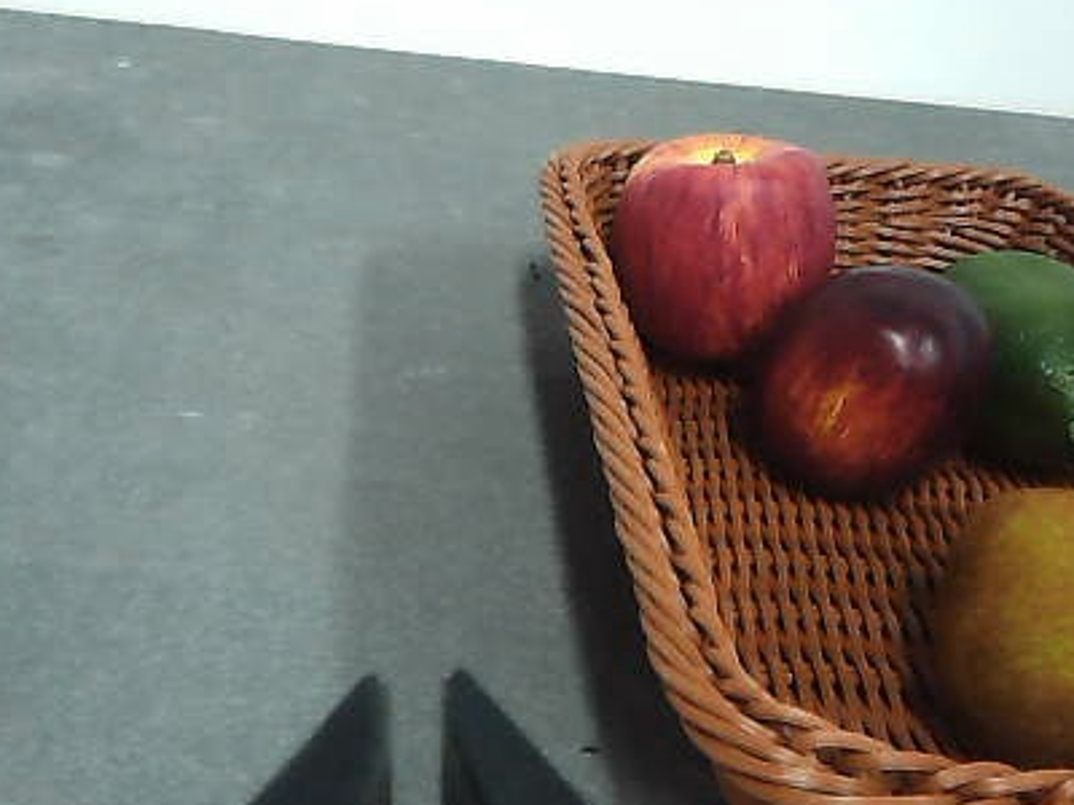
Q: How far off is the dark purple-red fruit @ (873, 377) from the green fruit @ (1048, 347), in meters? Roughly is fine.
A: 0.06 m or so.
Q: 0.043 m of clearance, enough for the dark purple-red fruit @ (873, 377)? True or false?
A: false
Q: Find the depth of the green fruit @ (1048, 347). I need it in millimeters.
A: About 342 mm.
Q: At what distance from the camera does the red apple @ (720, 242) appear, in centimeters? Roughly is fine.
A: The red apple @ (720, 242) sits about 36 cm away.
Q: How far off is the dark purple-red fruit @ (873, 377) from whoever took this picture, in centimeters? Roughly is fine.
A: It's 32 cm away.
